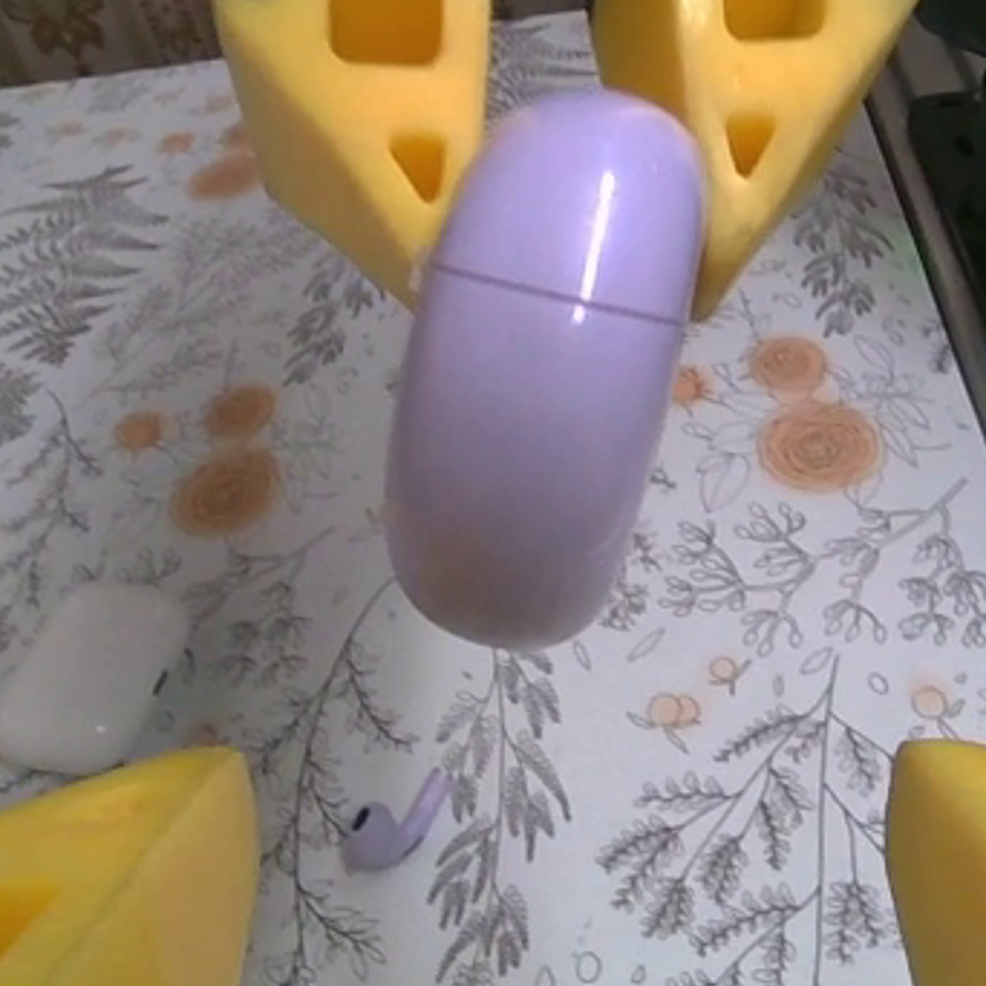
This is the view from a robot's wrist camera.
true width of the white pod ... 0.058 m
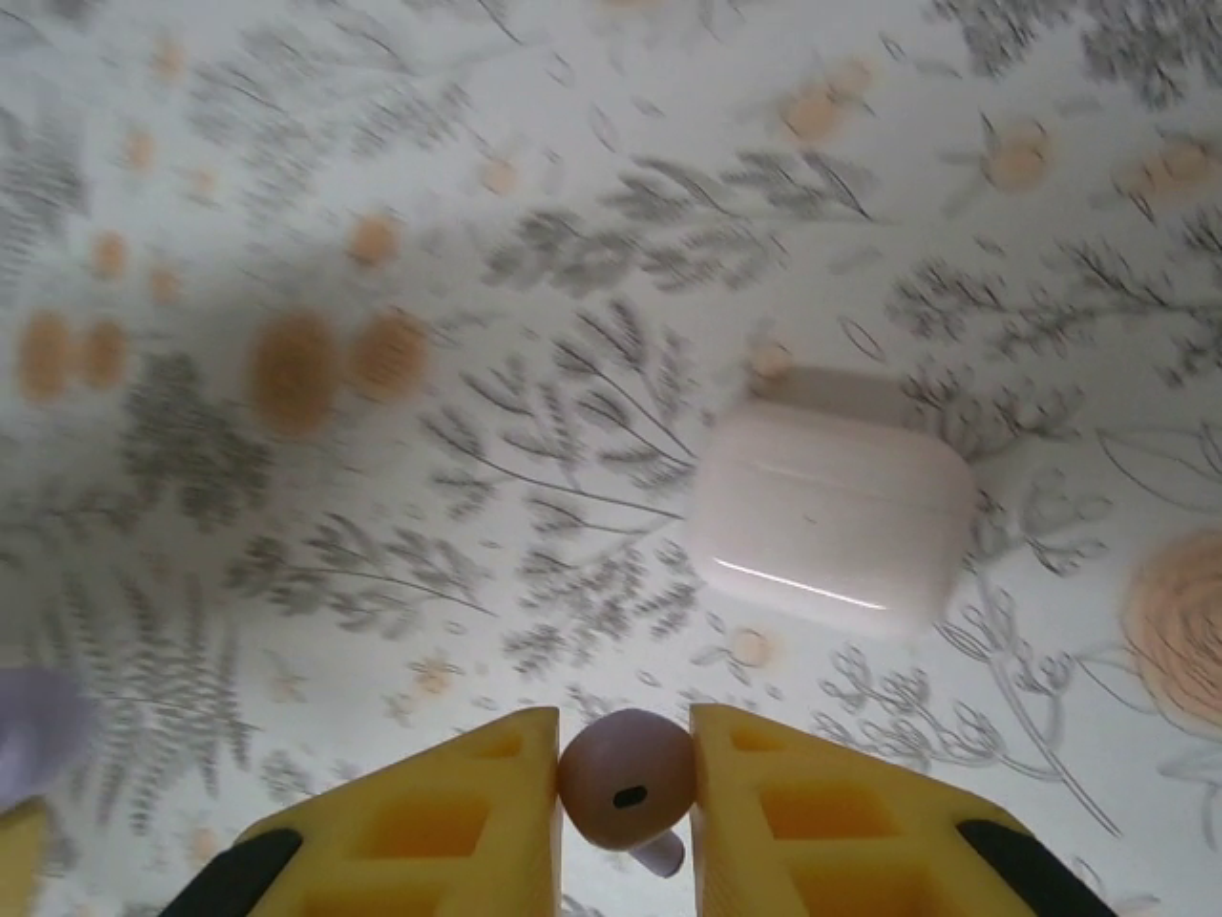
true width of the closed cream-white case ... 0.057 m
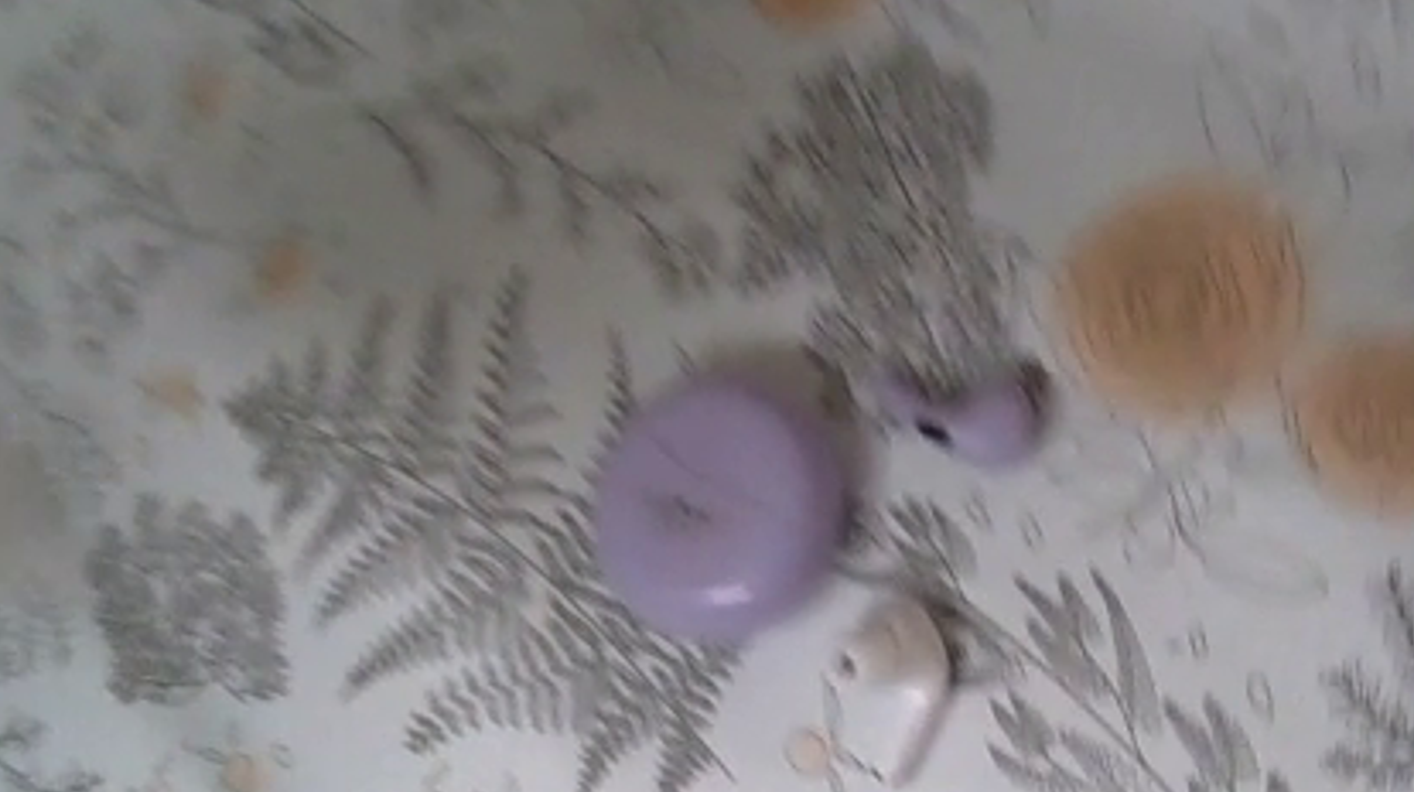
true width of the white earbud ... 0.022 m
